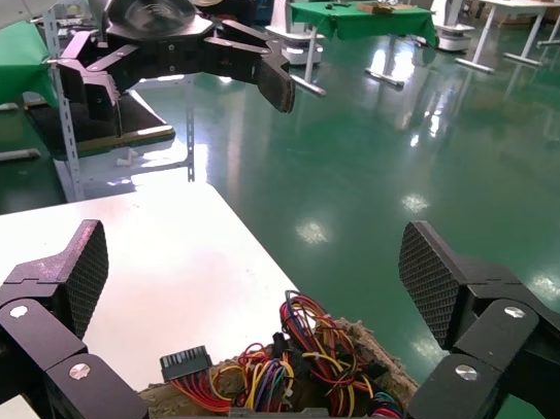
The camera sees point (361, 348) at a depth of 439 millimetres.
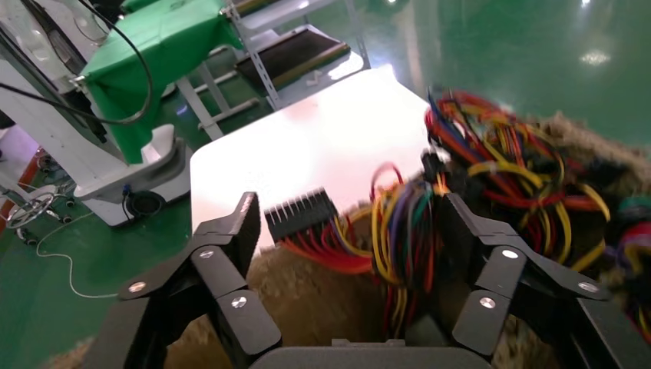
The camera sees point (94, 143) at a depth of 1564 millimetres.
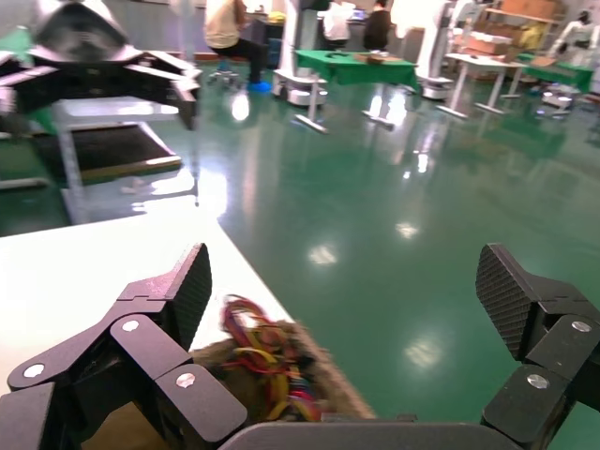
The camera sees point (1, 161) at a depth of 2621 millimetres.
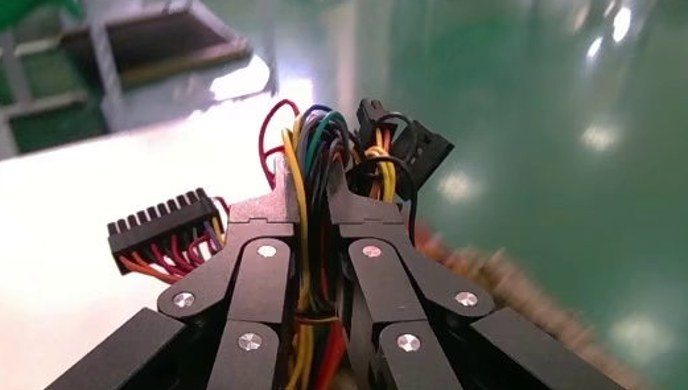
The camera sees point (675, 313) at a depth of 1587 millimetres.
